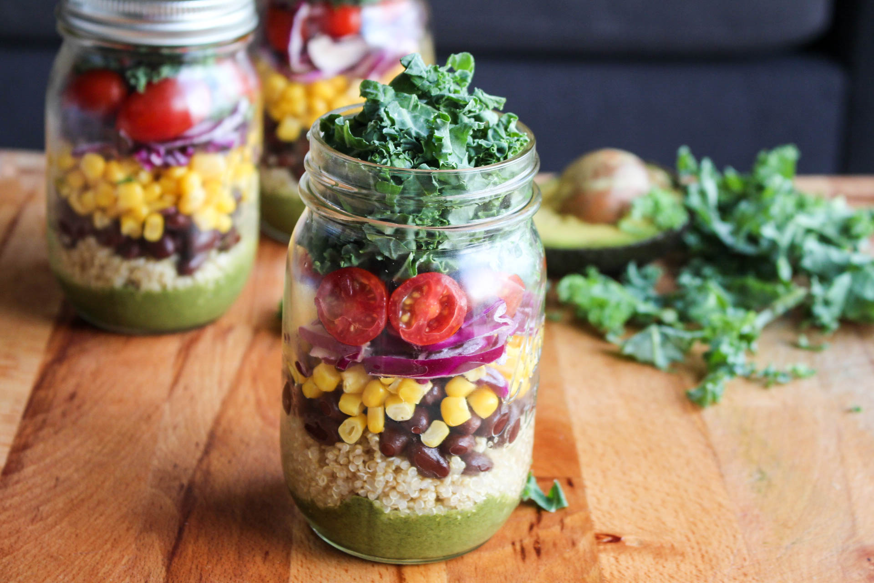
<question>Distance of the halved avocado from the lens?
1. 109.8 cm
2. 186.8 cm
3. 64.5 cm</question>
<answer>3</answer>
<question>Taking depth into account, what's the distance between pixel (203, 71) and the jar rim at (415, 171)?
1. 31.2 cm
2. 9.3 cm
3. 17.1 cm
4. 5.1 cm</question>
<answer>3</answer>
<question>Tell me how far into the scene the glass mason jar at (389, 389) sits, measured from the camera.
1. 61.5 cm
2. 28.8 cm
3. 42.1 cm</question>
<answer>3</answer>
